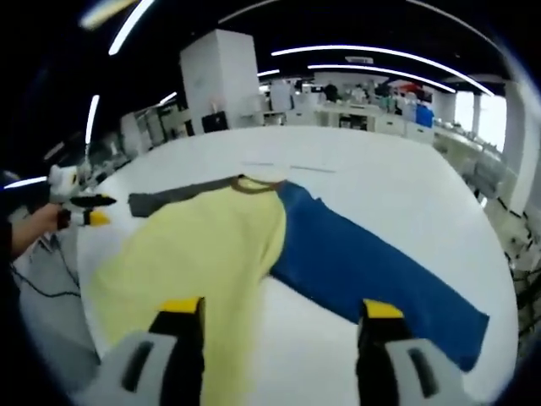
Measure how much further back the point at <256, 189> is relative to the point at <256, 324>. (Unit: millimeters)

213

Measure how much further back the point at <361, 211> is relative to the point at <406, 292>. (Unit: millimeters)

128

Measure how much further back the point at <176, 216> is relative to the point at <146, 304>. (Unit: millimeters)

134

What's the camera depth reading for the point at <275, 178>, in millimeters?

404

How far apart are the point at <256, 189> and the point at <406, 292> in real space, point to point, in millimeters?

320

